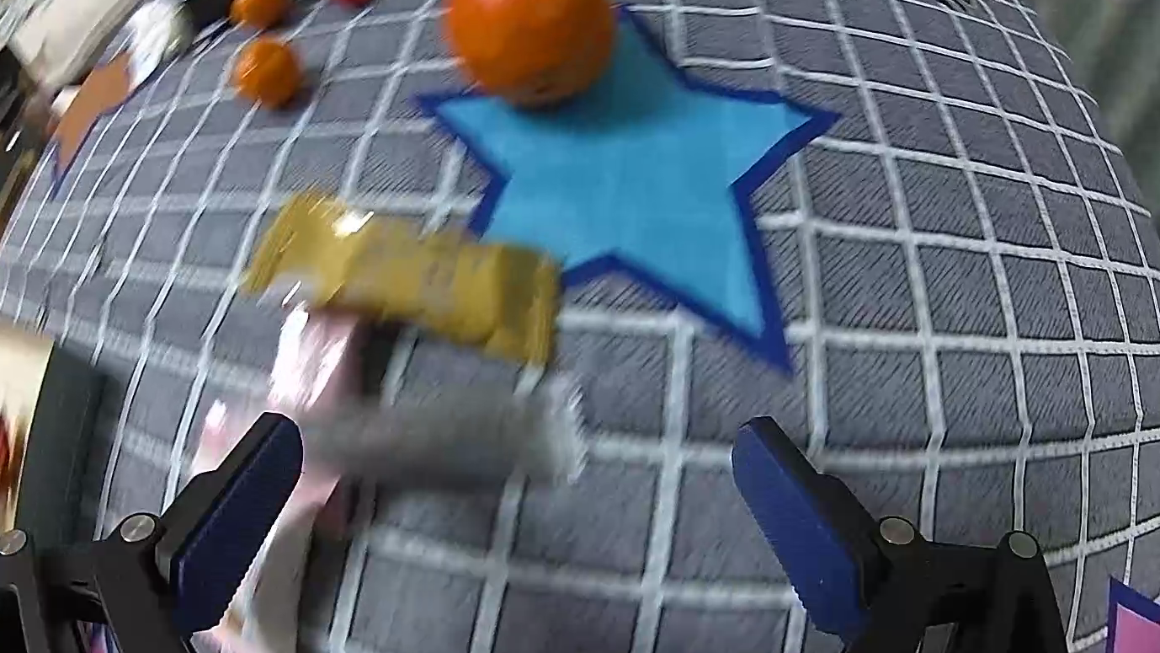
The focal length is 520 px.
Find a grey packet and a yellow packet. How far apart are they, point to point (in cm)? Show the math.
Grey packet: pixel (442, 435), depth ≈ 12.7 cm
Yellow packet: pixel (408, 275), depth ≈ 14.4 cm
Gap in the image plane ≈ 4.2 cm
Depth gap = 14.4 − 12.7 = 1.7 cm
Straight-line distance = √(gap in the image plane² + depth gap²) = √(4.2² + 1.7²) = 4.5 cm
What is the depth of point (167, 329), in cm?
18.2
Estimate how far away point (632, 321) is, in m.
0.149
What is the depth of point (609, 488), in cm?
12.8
